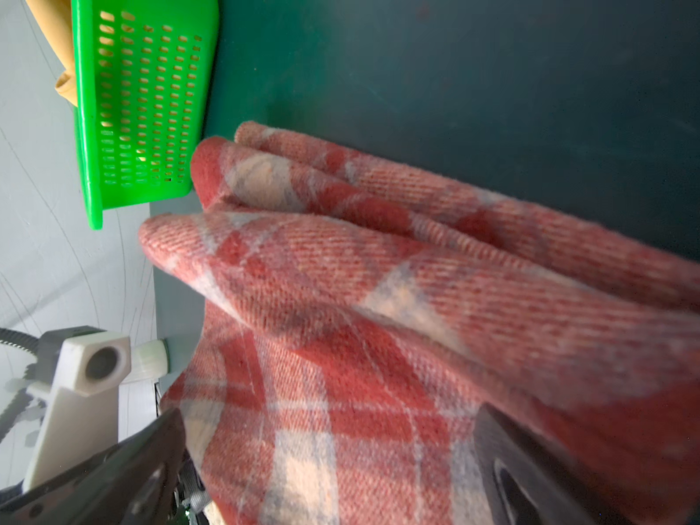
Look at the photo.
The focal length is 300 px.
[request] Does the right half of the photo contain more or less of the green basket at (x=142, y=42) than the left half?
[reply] less
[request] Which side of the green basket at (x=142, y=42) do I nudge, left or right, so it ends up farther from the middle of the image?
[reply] right
